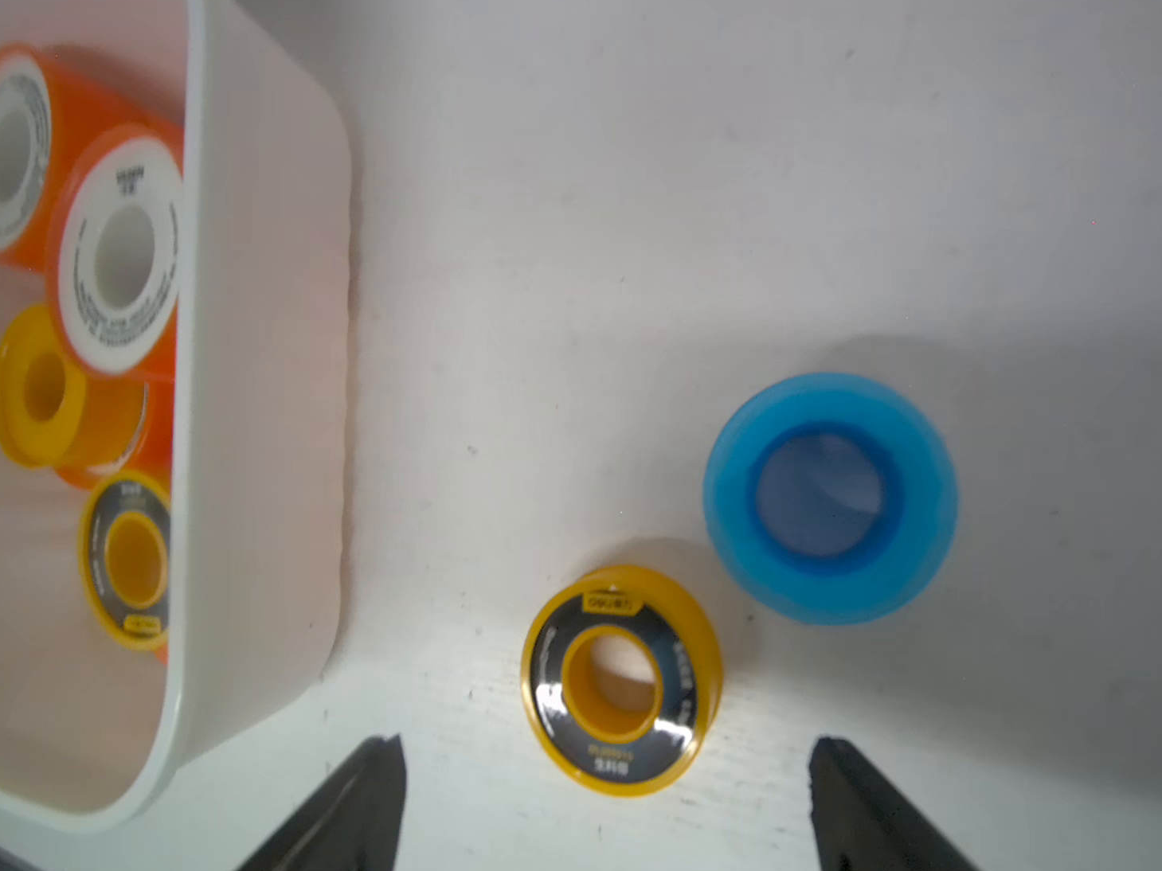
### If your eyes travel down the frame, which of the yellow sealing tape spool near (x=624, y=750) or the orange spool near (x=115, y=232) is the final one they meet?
the yellow sealing tape spool

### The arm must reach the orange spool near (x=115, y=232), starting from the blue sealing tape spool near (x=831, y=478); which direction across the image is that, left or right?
left

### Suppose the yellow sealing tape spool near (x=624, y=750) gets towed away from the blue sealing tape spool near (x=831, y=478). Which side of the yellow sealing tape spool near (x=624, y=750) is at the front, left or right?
left

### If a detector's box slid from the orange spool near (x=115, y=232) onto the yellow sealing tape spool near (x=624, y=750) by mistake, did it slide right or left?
right

